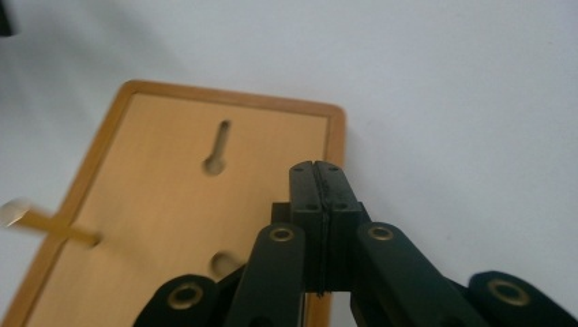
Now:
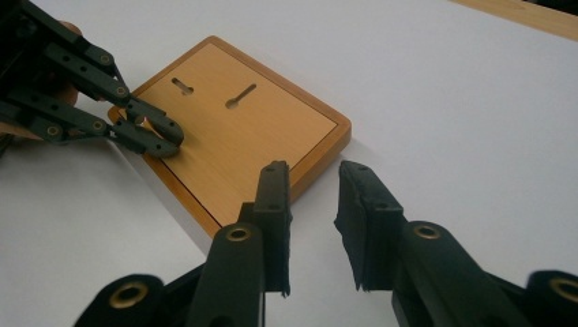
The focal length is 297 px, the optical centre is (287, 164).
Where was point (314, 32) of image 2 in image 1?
[442, 39]
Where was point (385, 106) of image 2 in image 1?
[569, 221]
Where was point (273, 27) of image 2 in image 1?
[375, 19]
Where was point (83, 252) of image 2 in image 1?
out of view
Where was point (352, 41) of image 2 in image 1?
[506, 69]
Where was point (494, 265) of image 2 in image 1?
out of view
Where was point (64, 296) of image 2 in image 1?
out of view
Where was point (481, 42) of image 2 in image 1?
out of view
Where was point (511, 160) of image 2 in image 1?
out of view
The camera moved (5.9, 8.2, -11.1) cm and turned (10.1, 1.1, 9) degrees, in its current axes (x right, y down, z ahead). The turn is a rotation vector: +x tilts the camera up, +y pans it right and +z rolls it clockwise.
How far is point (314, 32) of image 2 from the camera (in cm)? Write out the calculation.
Match in image 1: (442, 39)
Lens distortion: small
Without the rotation = (442, 39) rotated by (-10.1, -1.1, -9) degrees = (410, 77)
Parallax in x = 410 - 314 = 96 px
Pixels from centre = 410 - 287 = 123 px
Depth = (focal length * move right - pixels from centre * move ahead) / parallax = (297 * 5.9 - 123 * (-11.1)) / 96 = (1752.3 - (-1365.3)) / 96 = 3117.6 / 96 = 32.5 cm
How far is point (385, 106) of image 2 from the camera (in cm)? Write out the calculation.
Match in image 1: (569, 221)
Lens distortion: small
Without the rotation = (569, 221) rotated by (-10.1, -1.1, -9) degrees = (578, 229)
Parallax in x = 578 - 385 = 193 px
Pixels from centre = 578 - 287 = 291 px
Depth = (focal length * move right - pixels from centre * move ahead) / parallax = (297 * 5.9 - 291 * (-11.1)) / 193 = (1752.3 - (-3230.1)) / 193 = 4982.4 / 193 = 25.8 cm
